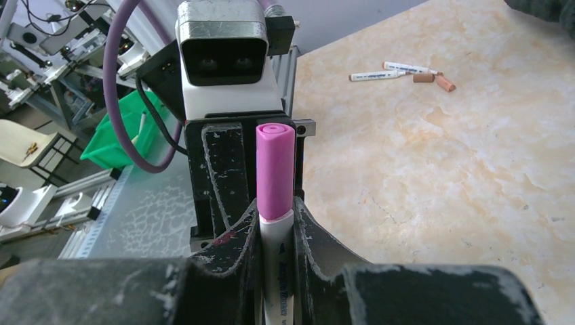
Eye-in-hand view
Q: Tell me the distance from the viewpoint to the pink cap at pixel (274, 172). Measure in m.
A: 0.096 meters
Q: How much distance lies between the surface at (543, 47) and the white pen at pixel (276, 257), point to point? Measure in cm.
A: 49.8 centimeters
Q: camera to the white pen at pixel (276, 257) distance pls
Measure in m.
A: 0.108 meters
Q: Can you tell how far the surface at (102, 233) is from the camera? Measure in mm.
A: 650 millimeters
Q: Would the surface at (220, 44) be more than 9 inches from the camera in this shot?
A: no
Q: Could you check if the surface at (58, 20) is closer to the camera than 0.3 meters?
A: no
